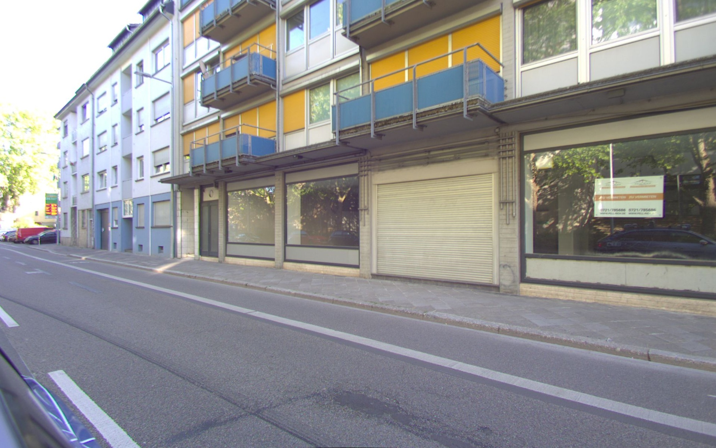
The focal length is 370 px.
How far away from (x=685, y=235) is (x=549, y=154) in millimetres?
13898

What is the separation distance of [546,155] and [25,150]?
304 ft

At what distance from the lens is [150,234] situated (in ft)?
69.0

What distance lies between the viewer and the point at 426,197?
936 centimetres

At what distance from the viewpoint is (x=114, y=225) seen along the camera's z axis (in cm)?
2599

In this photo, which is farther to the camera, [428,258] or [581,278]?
[428,258]

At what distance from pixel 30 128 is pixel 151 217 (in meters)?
78.0

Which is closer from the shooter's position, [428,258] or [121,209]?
[428,258]

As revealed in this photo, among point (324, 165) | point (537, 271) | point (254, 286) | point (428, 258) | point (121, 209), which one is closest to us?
point (537, 271)

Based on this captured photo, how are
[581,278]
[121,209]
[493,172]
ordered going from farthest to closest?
[121,209], [493,172], [581,278]

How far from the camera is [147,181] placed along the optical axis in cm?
2126

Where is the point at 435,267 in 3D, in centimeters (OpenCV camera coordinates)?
(204, 108, 916)

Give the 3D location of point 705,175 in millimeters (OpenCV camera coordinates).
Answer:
(10788, -1401, 11364)

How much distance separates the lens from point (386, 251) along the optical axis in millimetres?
10198

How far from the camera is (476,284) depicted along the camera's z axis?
8430mm

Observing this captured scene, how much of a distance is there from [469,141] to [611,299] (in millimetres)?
4153

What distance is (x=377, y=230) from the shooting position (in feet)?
34.0

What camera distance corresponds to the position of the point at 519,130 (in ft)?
25.6

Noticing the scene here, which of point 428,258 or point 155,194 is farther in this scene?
point 155,194

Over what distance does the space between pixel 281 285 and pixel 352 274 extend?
2150mm

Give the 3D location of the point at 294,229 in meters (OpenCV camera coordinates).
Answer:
(-2.10, 0.24, 13.43)

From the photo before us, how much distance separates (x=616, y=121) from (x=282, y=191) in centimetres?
971

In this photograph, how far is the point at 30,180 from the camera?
241 ft
